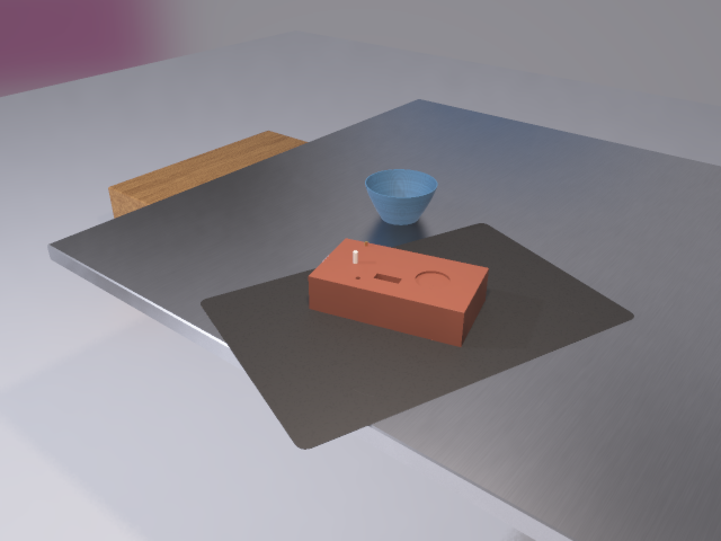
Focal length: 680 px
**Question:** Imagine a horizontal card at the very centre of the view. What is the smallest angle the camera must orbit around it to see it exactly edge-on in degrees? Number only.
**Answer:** 30

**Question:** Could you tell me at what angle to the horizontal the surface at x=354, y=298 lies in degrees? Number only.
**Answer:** 90

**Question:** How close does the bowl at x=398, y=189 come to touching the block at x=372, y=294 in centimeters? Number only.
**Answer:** 14.1

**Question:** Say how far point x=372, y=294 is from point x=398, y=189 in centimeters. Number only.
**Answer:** 37.6

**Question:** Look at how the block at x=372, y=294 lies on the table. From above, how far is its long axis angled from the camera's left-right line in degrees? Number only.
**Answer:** 24

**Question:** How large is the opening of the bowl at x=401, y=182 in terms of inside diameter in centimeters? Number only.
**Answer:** 11.8

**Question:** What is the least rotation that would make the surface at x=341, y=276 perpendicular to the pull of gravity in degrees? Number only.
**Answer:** 1

